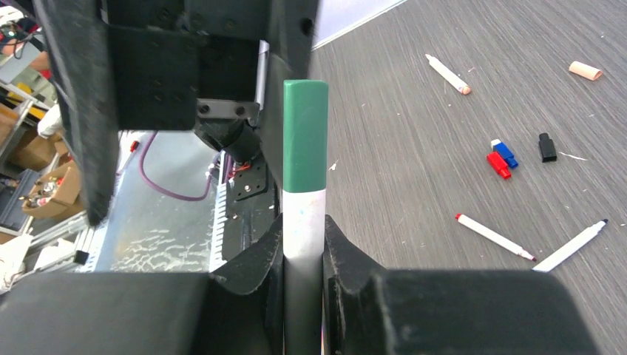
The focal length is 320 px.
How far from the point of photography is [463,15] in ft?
1.715

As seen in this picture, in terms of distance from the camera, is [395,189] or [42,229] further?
[42,229]

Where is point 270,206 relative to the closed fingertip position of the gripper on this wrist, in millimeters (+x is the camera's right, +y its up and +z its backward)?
(-61, -23, -371)

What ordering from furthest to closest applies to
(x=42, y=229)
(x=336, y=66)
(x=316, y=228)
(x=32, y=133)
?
(x=32, y=133) > (x=42, y=229) > (x=336, y=66) > (x=316, y=228)

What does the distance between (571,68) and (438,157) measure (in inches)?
7.27

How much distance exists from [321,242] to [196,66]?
0.112m

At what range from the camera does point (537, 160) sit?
14.05 inches

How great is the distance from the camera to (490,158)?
372mm

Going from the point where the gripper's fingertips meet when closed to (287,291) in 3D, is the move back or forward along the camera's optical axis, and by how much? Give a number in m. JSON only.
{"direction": "back", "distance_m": 0.052}

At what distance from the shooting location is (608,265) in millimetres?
285

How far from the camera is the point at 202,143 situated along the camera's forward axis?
0.720m

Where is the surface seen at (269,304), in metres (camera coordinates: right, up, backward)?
(-0.009, -0.027, -0.069)

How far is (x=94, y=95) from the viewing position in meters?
0.104

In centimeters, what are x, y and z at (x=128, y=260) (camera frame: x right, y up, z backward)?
(-36.6, -16.0, -64.1)

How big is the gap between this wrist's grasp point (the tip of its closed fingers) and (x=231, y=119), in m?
0.081

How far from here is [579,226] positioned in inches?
12.15

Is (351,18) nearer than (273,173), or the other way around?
(273,173)

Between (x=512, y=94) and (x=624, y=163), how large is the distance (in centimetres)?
14.3

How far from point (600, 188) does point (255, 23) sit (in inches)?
14.37

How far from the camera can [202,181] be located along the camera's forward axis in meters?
0.649

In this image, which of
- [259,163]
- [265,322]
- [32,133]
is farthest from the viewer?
[32,133]

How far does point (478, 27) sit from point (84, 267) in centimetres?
90.5

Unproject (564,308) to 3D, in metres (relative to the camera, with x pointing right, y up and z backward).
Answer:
(0.025, -0.013, -0.031)

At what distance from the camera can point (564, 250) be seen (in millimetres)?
301

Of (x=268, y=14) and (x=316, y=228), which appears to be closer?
(x=316, y=228)

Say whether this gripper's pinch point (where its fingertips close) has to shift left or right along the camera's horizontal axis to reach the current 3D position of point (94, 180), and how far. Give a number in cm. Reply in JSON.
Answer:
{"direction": "left", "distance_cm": 6.3}

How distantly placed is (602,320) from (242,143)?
50.2cm
